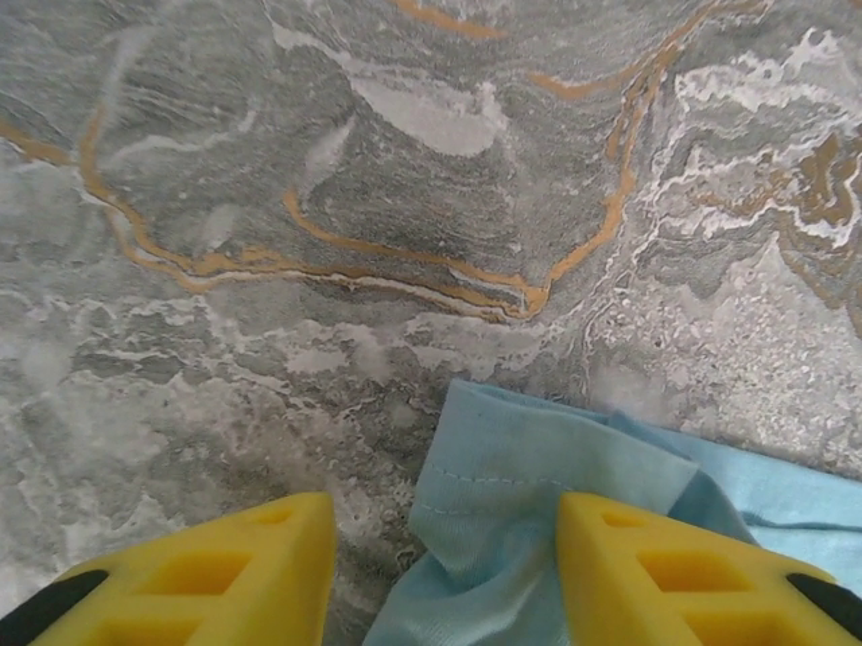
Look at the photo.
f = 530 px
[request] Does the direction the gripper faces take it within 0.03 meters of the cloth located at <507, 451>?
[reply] Yes
